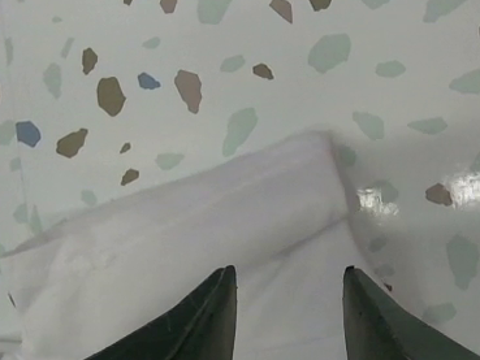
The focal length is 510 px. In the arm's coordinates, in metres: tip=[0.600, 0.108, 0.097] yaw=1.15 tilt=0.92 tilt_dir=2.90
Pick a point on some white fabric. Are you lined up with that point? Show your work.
White fabric: at (266, 212)
Spot straight below the gripper: (329, 265)
Offset right in the image ≈ -0.028 m
Offset up in the image ≈ 0.023 m
Image right, in the arm's axes = (cos(yaw), sin(yaw)) = (cos(1.15), sin(1.15)) = (0.408, 0.913)
Image up, in the arm's axes = (-sin(yaw), cos(yaw)) = (-0.913, 0.408)
Move = offset right × image right + offset up × image up = -0.028 × (0.408, 0.913) + 0.023 × (-0.913, 0.408) = (-0.032, -0.016) m
Target = tip + move = (0.600, 0.108) + (-0.032, -0.016) = (0.568, 0.092) m
Distance to move = √((-0.032)² + (-0.016)²) = 0.036 m
Lined up (within 0.02 m)? 0.036 ≥ 0.02, so no
